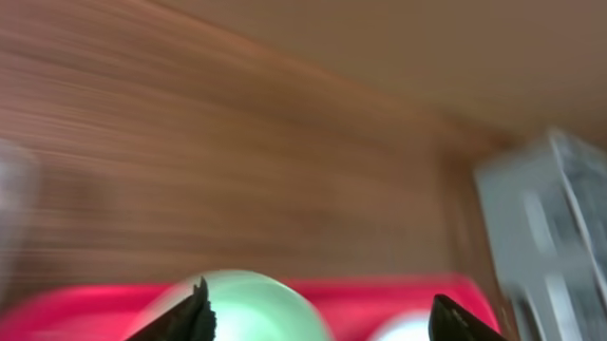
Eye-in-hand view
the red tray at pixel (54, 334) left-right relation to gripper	Left.
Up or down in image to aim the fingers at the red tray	Down.
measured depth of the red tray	7.6 inches.
